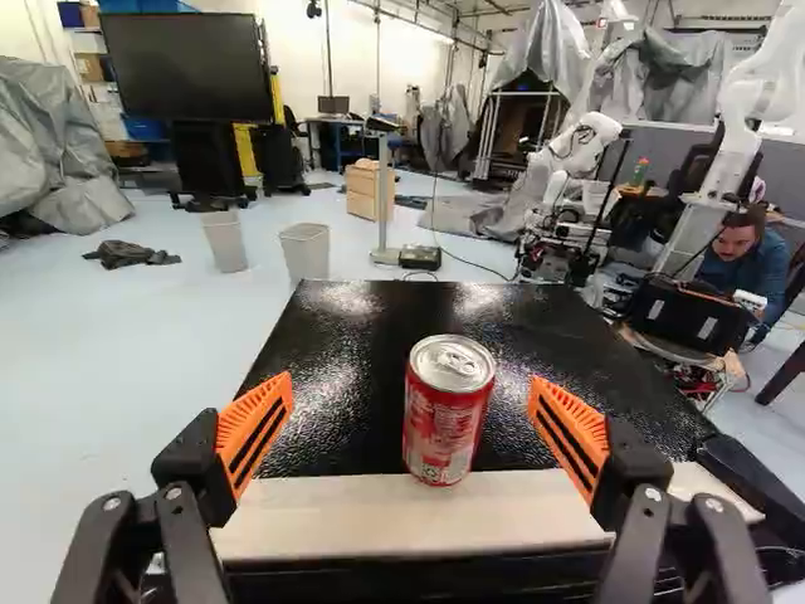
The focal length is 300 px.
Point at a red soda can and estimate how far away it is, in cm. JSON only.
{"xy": [447, 422], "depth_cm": 19.0}
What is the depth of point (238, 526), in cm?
20.5
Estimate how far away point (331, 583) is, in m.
0.192
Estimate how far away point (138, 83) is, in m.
2.852
